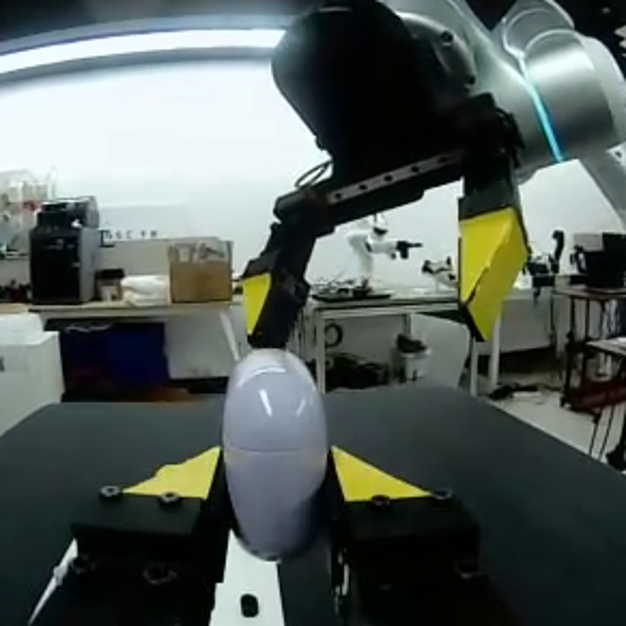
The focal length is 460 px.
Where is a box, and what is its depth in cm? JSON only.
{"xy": [201, 265], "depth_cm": 244.7}
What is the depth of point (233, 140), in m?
3.121
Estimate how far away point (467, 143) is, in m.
0.178
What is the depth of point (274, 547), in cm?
10.5
